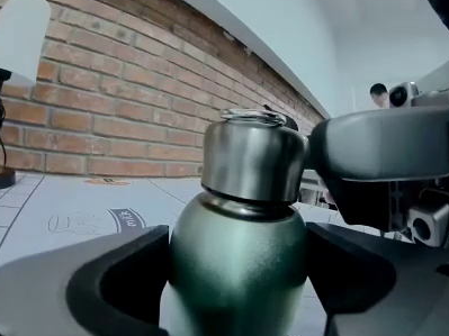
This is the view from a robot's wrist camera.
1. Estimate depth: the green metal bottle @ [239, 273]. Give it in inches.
2.5 in
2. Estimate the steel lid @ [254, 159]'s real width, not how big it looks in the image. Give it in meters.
0.050 m
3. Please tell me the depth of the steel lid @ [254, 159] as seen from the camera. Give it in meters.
0.072 m
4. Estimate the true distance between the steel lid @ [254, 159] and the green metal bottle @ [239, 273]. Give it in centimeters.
5.1 cm
